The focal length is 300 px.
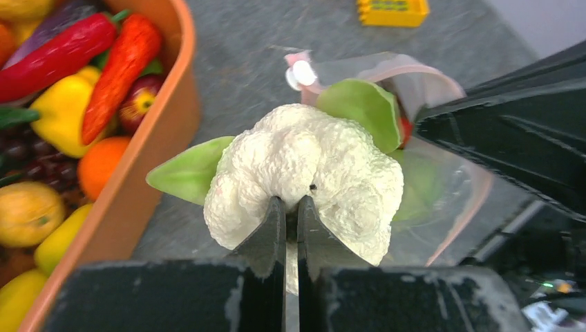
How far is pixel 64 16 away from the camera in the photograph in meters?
0.277

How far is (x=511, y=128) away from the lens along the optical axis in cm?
12.3

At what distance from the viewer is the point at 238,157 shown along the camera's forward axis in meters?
0.155

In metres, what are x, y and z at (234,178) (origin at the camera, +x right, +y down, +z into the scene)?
(-0.033, 0.006, 0.155)

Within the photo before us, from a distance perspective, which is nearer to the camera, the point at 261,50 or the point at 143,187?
the point at 143,187

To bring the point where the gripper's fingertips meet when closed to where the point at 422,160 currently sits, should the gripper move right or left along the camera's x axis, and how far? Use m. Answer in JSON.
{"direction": "right", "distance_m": 0.076}

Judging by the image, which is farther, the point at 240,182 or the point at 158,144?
the point at 158,144

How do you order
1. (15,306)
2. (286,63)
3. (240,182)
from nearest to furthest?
(240,182) → (15,306) → (286,63)

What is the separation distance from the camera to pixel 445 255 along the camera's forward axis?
0.398m

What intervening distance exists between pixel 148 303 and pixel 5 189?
1.177 feet

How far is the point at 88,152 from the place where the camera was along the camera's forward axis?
0.293 meters

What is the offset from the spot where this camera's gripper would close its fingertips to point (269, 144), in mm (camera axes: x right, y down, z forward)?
(-12, -30, 3)

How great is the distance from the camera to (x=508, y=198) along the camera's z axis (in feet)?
1.423

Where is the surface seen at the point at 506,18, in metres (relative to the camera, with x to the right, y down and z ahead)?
(0.377, -0.268, 0.534)

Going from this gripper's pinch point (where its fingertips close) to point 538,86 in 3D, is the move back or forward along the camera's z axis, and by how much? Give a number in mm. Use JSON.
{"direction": "back", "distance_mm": 38}

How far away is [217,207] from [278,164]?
4.0 centimetres

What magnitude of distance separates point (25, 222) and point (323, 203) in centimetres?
29.4

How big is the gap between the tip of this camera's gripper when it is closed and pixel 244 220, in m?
0.027

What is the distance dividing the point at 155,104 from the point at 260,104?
206 mm

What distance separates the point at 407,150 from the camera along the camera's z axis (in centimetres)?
18.0

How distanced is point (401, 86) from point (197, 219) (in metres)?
0.302

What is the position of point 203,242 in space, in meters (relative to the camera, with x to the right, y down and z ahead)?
(-0.115, 0.092, 0.364)

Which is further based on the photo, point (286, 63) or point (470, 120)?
point (286, 63)

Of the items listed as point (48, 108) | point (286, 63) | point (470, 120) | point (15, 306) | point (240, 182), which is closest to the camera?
point (470, 120)

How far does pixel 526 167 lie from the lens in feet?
0.424

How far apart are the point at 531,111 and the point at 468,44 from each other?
47.0cm

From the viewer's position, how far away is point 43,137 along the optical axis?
305 mm
